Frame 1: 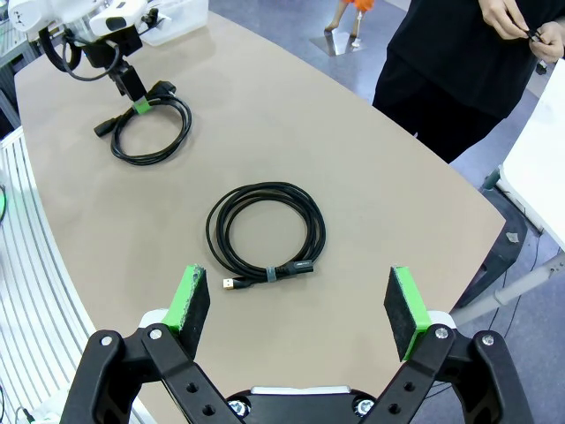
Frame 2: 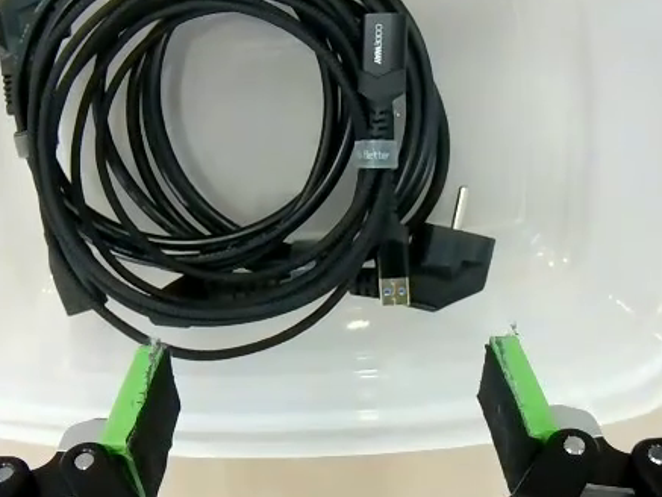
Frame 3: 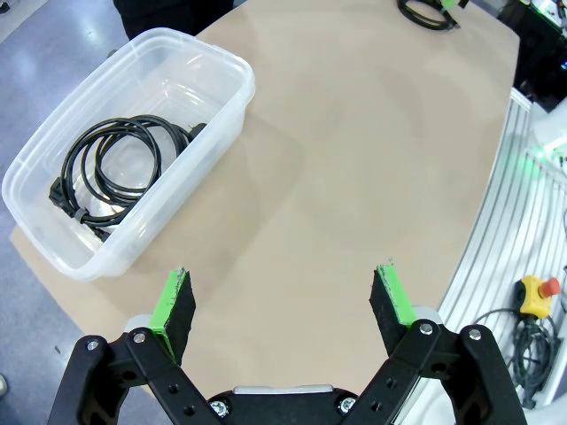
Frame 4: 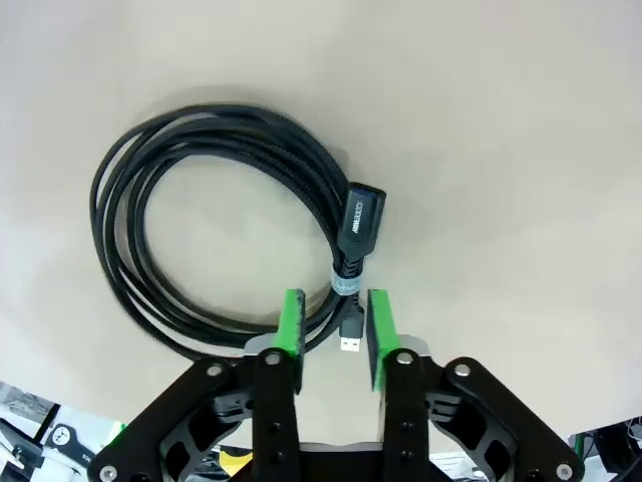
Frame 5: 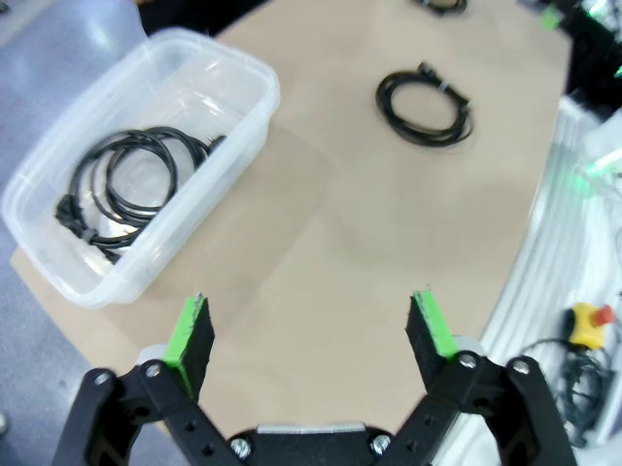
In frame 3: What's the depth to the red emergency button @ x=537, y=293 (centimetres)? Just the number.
50.6

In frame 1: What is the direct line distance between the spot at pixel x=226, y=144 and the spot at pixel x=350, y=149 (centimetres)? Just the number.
20.6

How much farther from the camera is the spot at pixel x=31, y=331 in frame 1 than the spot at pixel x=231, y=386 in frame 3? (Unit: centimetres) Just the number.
11.5

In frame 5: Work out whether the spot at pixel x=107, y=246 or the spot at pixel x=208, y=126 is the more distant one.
spot at pixel x=208, y=126

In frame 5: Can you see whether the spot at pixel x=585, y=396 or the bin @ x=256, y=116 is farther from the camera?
spot at pixel x=585, y=396

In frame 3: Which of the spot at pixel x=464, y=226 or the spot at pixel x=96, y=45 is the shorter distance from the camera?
spot at pixel x=464, y=226

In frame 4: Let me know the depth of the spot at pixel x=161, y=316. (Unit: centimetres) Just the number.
21.9

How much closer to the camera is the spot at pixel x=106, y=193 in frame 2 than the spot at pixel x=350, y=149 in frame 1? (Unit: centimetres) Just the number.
28.7

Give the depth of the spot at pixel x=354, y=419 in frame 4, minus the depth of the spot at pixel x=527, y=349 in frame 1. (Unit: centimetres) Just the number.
-88.7

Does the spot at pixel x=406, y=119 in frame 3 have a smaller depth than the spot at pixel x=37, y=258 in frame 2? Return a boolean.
False

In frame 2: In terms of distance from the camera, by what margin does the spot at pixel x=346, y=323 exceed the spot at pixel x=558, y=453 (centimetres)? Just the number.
15.1

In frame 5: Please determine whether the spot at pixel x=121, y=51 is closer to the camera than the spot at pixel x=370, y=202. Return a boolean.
False

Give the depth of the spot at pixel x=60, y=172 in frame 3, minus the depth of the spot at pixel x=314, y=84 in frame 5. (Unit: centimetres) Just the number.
-12.5

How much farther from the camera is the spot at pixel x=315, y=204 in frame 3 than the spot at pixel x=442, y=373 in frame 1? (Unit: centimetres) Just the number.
35.1

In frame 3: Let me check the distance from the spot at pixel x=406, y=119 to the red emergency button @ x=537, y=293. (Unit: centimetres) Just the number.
45.6

